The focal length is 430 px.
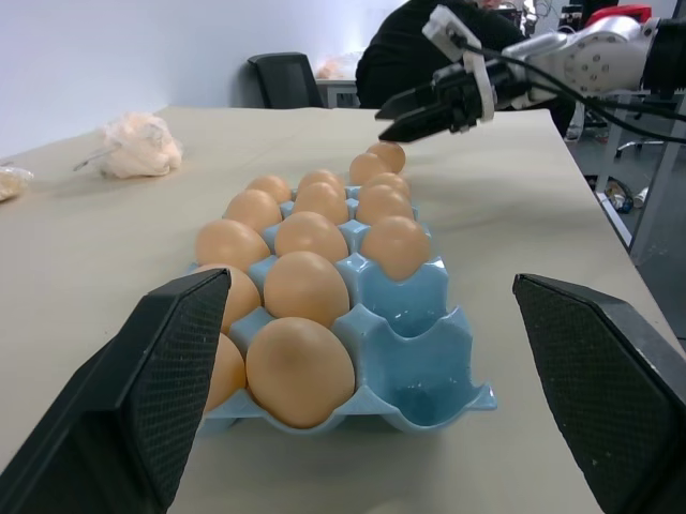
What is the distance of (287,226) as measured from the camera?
0.21 meters

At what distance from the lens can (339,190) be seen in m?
0.26

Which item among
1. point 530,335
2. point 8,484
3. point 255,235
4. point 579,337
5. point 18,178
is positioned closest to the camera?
point 8,484

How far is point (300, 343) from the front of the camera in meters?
0.13

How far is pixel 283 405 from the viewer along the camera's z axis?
5.02 inches

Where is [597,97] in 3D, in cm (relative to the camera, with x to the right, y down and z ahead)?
(22.2, -14.3, 36.2)

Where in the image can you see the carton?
[414,377]

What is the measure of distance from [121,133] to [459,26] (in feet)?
1.12

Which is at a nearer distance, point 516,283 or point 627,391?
point 627,391

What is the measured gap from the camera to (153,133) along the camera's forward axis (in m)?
0.44

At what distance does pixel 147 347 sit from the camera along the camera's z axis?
0.207ft

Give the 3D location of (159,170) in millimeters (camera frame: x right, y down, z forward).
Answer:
(-200, -98, 455)

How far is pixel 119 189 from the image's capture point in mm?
431

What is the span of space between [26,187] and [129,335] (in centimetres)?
47.6

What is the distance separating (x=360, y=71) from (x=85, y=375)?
1127 mm

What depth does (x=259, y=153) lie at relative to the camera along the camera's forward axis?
0.53 meters

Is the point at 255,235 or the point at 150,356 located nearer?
the point at 150,356

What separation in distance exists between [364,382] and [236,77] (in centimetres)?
114.9
